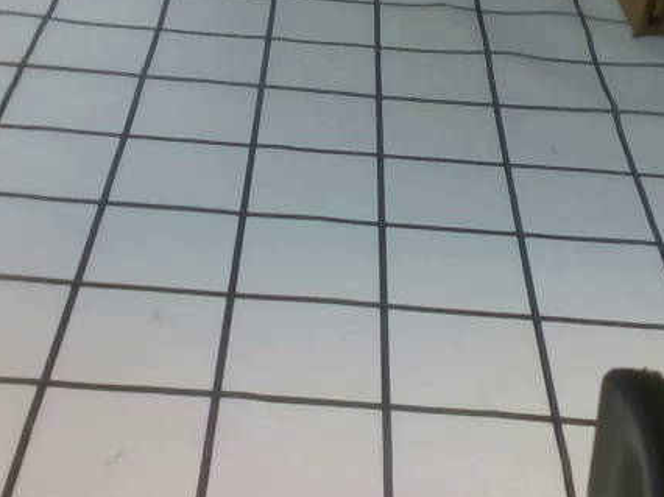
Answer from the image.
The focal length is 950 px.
[INFO] farther from camera (point (217, 28) vs point (507, 248)): point (217, 28)
[INFO] farther item, point (630, 248) vs point (273, 489): point (630, 248)
[INFO] closest between point (318, 239) and point (279, 67): point (318, 239)
[INFO] dist point (318, 239) to point (217, 28) (centimeters): 13.5
[INFO] point (368, 480) depth from viewpoint (centimeters): 24.0
[INFO] Euclidean point (368, 480)–point (279, 67) (centimeters): 19.2
[INFO] Distance (point (273, 489), point (507, 248)) (centimeters): 11.8
